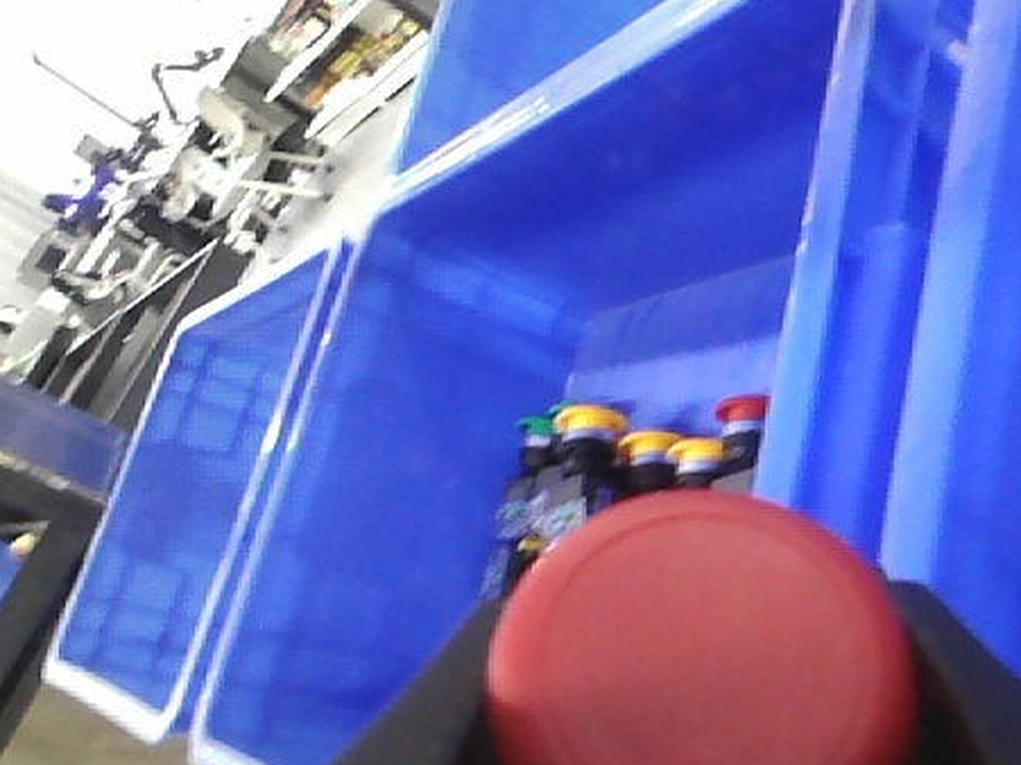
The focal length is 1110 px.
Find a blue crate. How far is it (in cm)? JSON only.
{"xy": [139, 625], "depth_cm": 99.3}
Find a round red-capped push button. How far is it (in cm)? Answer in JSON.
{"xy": [702, 686], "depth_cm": 9.4}
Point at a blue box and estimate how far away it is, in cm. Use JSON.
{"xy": [689, 229], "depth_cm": 59.8}
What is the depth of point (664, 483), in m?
0.578
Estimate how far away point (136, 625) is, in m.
0.992
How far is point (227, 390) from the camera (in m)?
1.060
